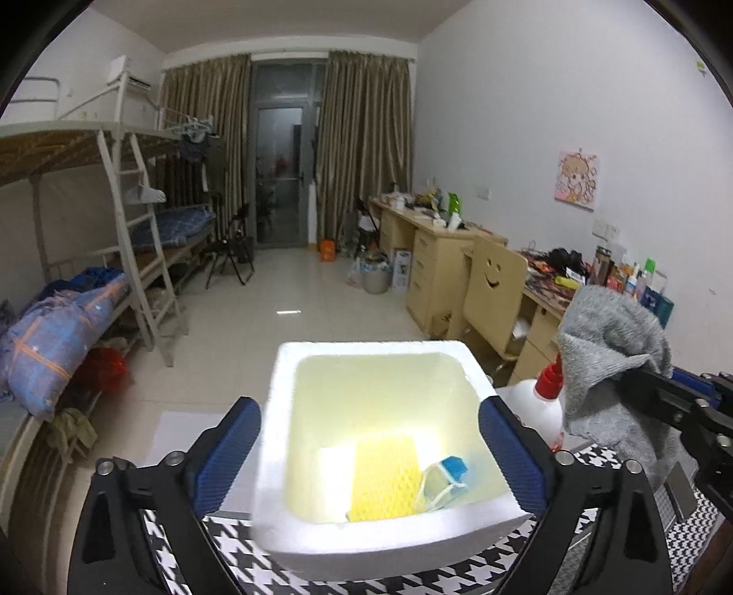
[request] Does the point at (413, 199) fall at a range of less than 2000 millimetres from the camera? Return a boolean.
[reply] false
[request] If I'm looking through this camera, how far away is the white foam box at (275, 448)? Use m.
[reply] 0.151 metres
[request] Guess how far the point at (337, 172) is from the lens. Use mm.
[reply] 3138 millimetres
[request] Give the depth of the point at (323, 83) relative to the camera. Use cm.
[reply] 255.8 centimetres
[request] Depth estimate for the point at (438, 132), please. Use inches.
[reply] 97.5 inches
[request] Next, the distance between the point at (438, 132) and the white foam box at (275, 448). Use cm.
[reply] 321.6 centimetres
